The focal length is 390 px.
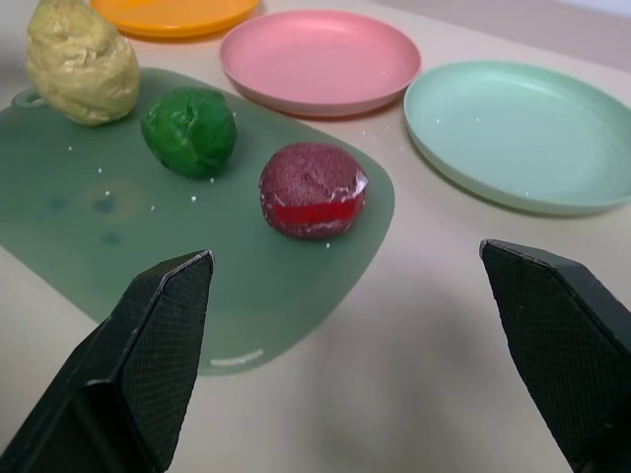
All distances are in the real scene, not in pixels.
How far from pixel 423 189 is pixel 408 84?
0.12 m

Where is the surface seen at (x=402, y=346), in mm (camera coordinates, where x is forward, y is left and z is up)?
(193, -45, -55)

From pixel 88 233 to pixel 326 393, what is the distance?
0.17m

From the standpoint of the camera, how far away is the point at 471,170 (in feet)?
0.92

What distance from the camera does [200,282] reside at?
0.297 feet

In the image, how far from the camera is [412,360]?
187mm

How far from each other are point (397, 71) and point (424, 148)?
12.3 cm

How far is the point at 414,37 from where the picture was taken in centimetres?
44.8

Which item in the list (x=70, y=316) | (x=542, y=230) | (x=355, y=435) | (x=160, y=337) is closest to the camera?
(x=160, y=337)

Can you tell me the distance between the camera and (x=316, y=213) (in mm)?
213

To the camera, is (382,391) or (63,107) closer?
(382,391)

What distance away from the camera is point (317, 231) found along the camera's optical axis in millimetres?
223

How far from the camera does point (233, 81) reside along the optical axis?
333mm

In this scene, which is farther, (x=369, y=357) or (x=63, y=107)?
(x=63, y=107)

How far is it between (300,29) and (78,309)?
0.37m

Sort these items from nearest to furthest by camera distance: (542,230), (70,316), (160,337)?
1. (160,337)
2. (70,316)
3. (542,230)

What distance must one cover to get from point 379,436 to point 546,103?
0.33 meters

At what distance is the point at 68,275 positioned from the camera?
0.22m

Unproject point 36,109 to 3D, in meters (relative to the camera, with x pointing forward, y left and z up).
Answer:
(0.314, 0.224, 0.103)

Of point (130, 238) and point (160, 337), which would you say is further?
point (130, 238)

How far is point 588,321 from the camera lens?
64 mm

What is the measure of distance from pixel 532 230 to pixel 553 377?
0.676ft

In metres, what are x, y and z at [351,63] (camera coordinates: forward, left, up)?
(0.381, -0.040, 0.169)
